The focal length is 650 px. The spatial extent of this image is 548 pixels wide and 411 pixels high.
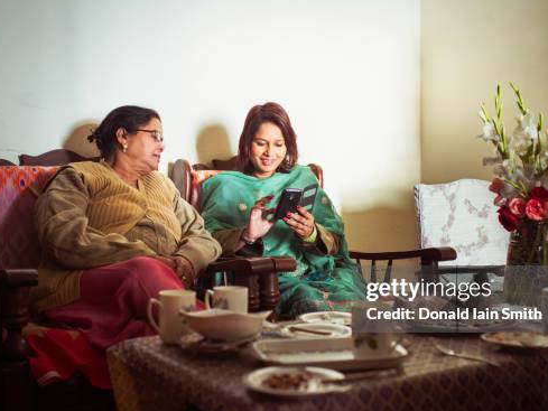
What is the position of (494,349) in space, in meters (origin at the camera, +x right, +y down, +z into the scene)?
(0.43, 0.28, 1.24)

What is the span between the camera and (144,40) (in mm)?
2748

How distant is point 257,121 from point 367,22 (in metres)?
1.13

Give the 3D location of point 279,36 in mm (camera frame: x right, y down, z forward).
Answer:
(28, -823, 3159)

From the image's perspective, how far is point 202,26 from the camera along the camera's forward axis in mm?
2920

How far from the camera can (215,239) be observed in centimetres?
254

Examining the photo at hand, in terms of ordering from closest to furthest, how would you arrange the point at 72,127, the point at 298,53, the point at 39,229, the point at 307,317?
the point at 307,317, the point at 39,229, the point at 72,127, the point at 298,53

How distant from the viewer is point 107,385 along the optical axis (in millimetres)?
1768

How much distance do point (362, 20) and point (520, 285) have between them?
7.18 ft

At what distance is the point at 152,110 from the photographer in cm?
253

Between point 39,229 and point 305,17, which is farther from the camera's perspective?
point 305,17

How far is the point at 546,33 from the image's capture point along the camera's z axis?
296cm

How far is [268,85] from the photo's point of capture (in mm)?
3111

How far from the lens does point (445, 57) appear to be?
3512 millimetres

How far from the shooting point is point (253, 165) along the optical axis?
2.78 metres

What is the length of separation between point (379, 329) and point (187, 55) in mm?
1952

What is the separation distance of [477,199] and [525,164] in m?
1.33

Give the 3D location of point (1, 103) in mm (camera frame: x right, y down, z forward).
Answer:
(-1006, -377, 2424)

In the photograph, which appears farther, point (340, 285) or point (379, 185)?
point (379, 185)

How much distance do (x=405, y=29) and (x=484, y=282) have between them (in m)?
2.29

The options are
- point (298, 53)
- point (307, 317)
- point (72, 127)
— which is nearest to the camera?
point (307, 317)

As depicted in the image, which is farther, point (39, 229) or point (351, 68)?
point (351, 68)

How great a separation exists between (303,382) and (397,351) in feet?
0.77
